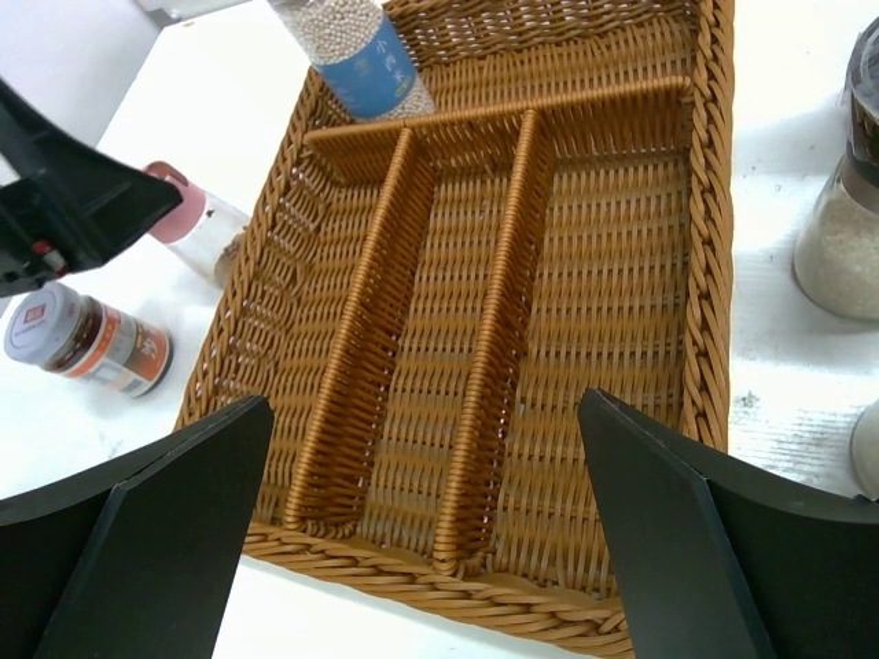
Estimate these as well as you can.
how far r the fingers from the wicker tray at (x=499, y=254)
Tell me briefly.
I estimate 5.7 in.

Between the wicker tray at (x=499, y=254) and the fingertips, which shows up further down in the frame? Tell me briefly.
In the frame, the fingertips appear further down.

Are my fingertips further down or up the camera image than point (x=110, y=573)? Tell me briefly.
The fingertips are further up in the camera image.

